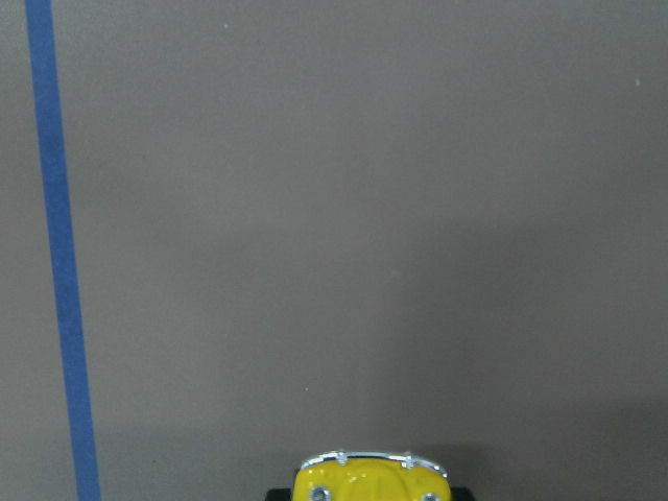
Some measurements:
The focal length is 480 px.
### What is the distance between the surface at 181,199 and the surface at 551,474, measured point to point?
About 20.0 cm

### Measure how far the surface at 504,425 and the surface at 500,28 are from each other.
About 16.5 cm

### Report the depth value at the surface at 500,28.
About 18.9 cm

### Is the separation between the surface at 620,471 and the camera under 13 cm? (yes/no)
No

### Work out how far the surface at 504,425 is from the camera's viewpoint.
About 21.1 cm

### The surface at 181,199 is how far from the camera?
About 19.7 cm

